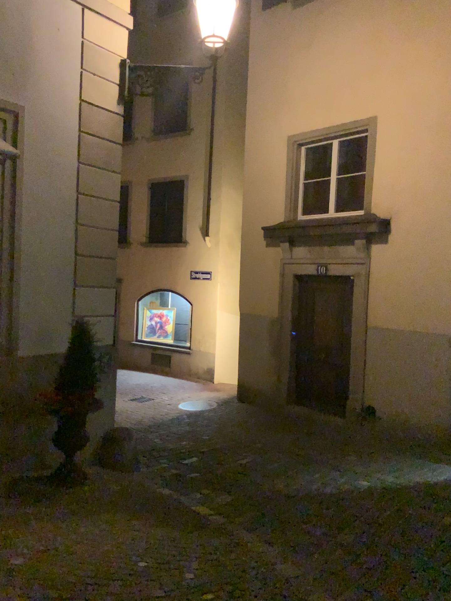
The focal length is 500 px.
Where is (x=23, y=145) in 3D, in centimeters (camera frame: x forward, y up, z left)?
(495, 147, 199)

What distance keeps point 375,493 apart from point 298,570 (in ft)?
5.66

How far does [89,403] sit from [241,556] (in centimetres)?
196

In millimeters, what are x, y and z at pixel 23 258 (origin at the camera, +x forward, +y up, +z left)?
(4703, 335, 1890)

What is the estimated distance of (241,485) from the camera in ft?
16.0

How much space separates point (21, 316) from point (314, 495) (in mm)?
3233

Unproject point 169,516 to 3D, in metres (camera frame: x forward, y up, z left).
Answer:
(4.00, -1.78, 0.44)

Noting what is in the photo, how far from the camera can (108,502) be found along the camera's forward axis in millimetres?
4121

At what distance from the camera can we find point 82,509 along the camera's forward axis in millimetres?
3896

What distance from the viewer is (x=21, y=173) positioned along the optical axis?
15.1 ft

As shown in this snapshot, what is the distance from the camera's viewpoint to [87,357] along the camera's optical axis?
15.0 ft

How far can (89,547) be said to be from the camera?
10.8ft

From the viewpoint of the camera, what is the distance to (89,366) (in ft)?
15.1

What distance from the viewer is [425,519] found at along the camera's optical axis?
13.6ft

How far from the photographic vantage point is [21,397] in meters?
4.56
